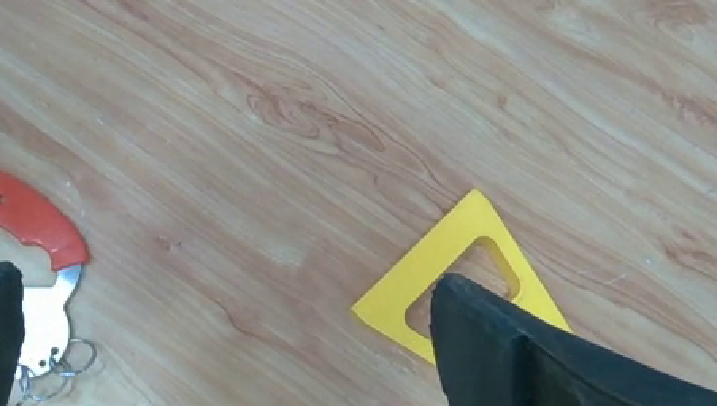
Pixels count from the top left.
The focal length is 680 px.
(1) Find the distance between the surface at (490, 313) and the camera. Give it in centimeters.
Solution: Roughly 11.5 centimeters.
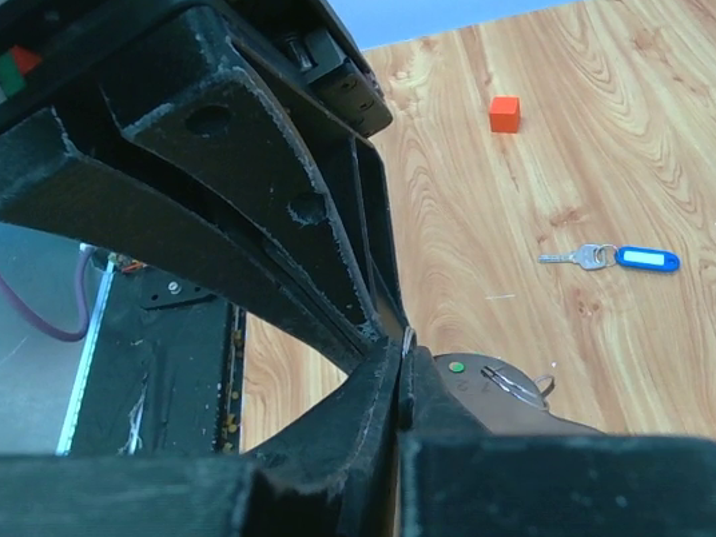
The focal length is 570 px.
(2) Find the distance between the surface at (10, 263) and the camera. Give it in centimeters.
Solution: Roughly 61.5 centimeters.
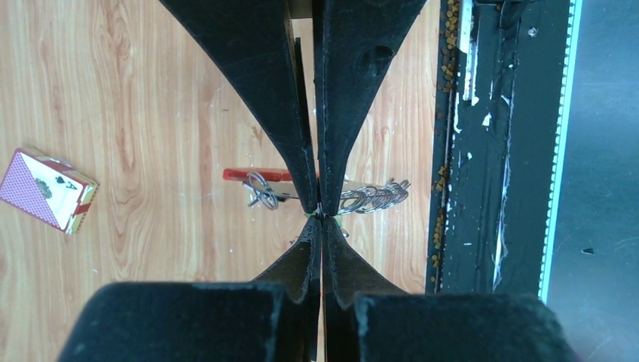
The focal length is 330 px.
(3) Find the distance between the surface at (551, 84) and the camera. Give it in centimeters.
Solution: Roughly 36.3 centimeters.
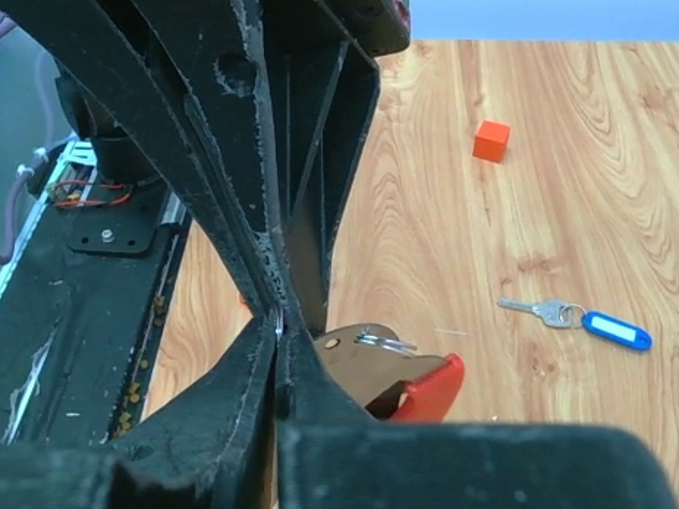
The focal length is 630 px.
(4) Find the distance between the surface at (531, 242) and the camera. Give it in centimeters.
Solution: Roughly 52.2 centimeters.
